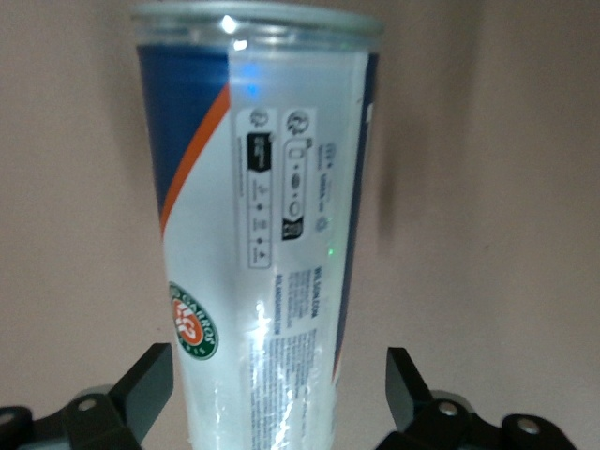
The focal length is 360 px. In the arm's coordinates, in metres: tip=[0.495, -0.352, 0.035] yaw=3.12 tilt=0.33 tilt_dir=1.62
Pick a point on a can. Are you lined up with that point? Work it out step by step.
Can: at (259, 88)
Going straight down, the gripper lands at: (280, 366)
Gap right in the image ≈ 0.001 m
Gap up in the image ≈ 0.119 m
Image right, in the arm's axes = (cos(yaw), sin(yaw)) = (cos(3.12), sin(3.12)) = (-1.000, 0.022)
Image up, in the arm's axes = (-sin(yaw), cos(yaw)) = (-0.022, -1.000)
Move = gap right × image right + gap up × image up = 0.001 × (-1.000, 0.022) + 0.119 × (-0.022, -1.000) = (-0.004, -0.119) m
New position = tip + move = (0.495, -0.352) + (-0.004, -0.119) = (0.491, -0.471) m
Length of the move = √((-0.004)² + (-0.119)²) = 0.119 m
Lined up (within 0.02 m)? 0.119 ≥ 0.02, so no
